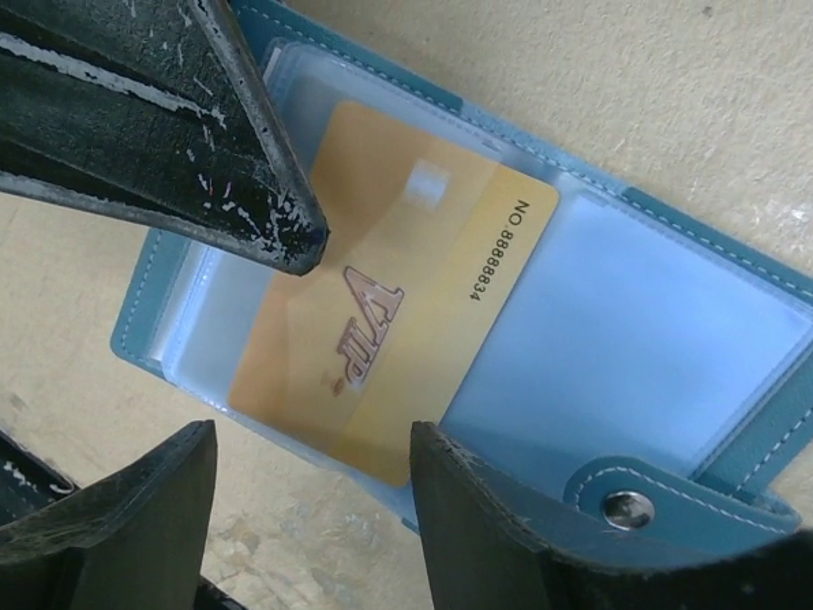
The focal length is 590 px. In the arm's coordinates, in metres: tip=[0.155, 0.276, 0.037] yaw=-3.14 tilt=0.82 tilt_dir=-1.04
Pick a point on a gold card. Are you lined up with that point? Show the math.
Gold card: at (368, 333)
Spot straight below the gripper: (331, 429)
Offset right in the image: about 0.011 m
Offset up in the image: about 0.026 m
Image right, in the arm's axes = (cos(yaw), sin(yaw)) = (cos(-3.14), sin(-3.14)) = (-1.000, -0.002)
Image up, in the arm's axes = (-sin(yaw), cos(yaw)) = (0.002, -1.000)
Move = offset right * image right + offset up * image up = 0.011 * (-1.000, -0.002) + 0.026 * (0.002, -1.000) = (-0.011, -0.026) m
Goal = tip + move = (0.155, 0.276) + (-0.011, -0.026) = (0.144, 0.250) m
Length of the move = sqrt((-0.011)^2 + (-0.026)^2) = 0.028 m
Lined up (within 0.02 m)? 0.028 >= 0.02, so no
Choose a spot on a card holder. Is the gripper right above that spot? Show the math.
Card holder: at (674, 358)
Spot straight below the gripper: (331, 429)
Offset right in the image: about 0.078 m
Offset up in the image: about 0.024 m
Image right, in the arm's axes = (cos(yaw), sin(yaw)) = (cos(-3.14), sin(-3.14)) = (-1.000, -0.002)
Image up, in the arm's axes = (-sin(yaw), cos(yaw)) = (0.002, -1.000)
Move = offset right * image right + offset up * image up = 0.078 * (-1.000, -0.002) + 0.024 * (0.002, -1.000) = (-0.078, -0.024) m
Goal = tip + move = (0.155, 0.276) + (-0.078, -0.024) = (0.077, 0.252) m
Length of the move = sqrt((-0.078)^2 + (-0.024)^2) = 0.082 m
Lined up (within 0.02 m)? 0.082 >= 0.02, so no
